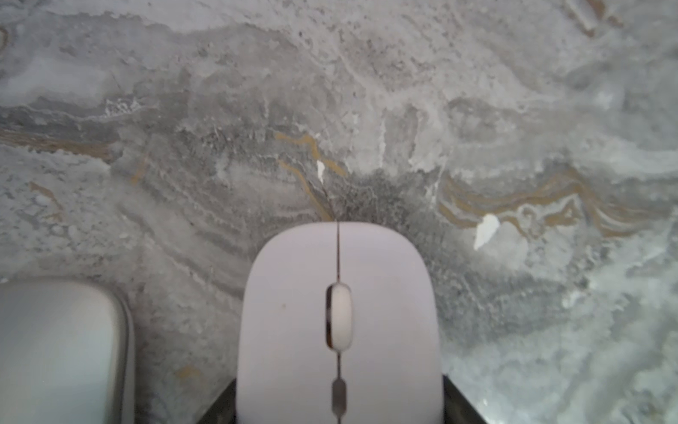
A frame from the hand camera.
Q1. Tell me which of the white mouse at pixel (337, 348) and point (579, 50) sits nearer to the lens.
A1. white mouse at pixel (337, 348)

